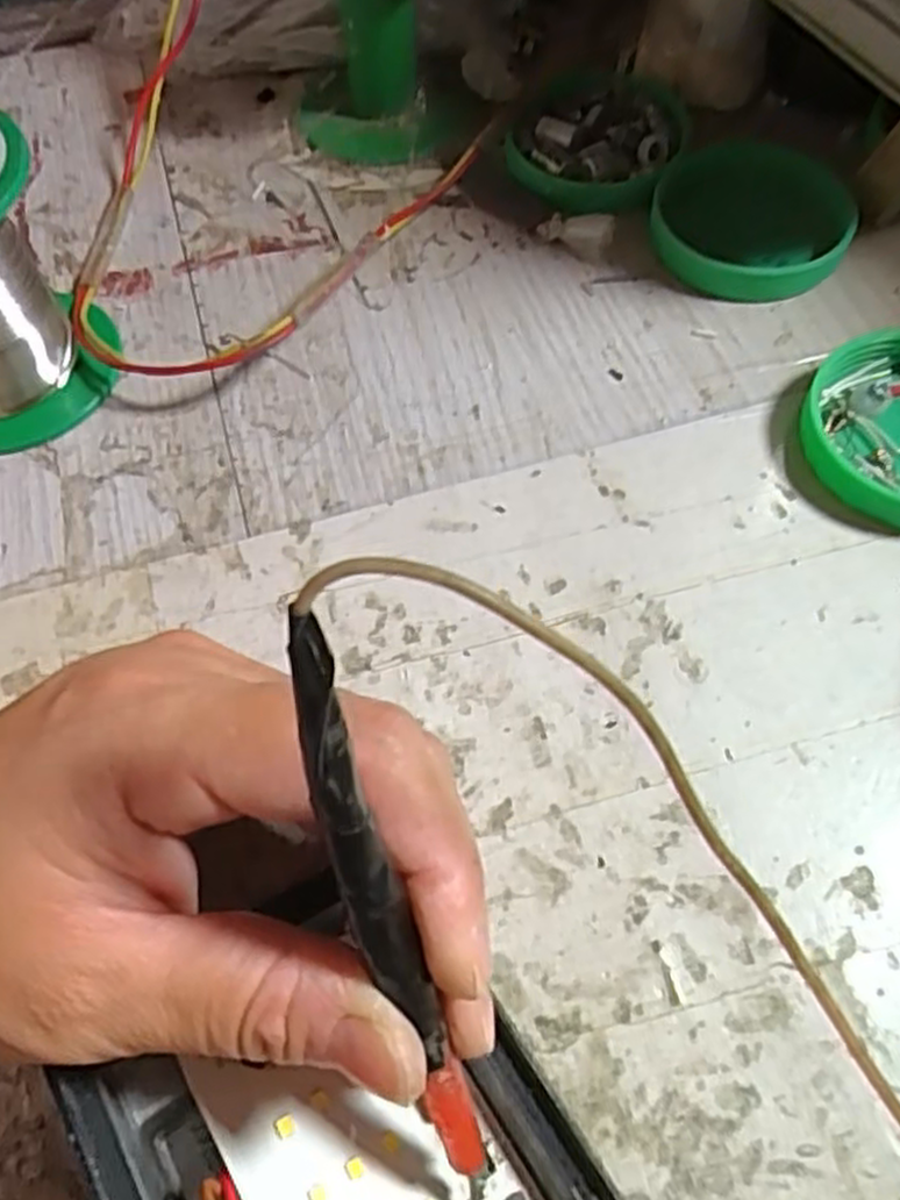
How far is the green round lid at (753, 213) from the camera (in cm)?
29.0
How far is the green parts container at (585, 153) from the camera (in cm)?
31.4
